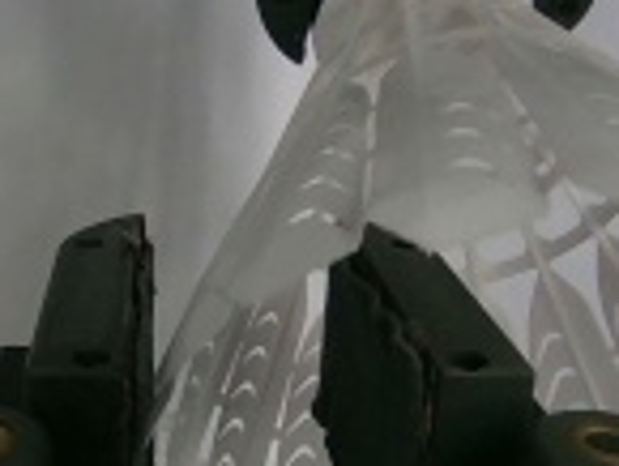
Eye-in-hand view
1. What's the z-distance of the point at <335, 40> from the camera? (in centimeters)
About 10.4 centimeters from the camera.
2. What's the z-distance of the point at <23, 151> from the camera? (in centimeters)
About 19.3 centimeters from the camera.
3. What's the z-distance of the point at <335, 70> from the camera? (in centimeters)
About 9.7 centimeters from the camera.
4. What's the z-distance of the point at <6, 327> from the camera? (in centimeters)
About 18.2 centimeters from the camera.
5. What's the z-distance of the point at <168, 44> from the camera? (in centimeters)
About 20.8 centimeters from the camera.
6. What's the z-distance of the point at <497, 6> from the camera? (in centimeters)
About 10.2 centimeters from the camera.
